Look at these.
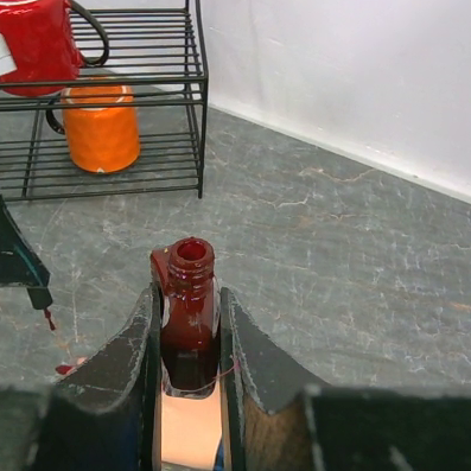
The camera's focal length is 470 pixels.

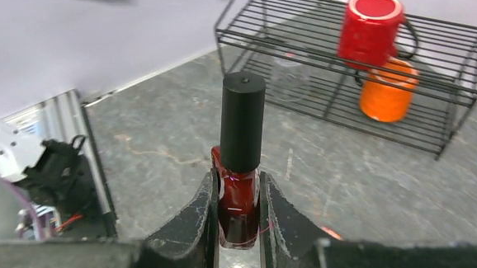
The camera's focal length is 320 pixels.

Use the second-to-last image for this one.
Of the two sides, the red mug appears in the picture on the left.
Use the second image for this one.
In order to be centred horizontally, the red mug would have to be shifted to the left.
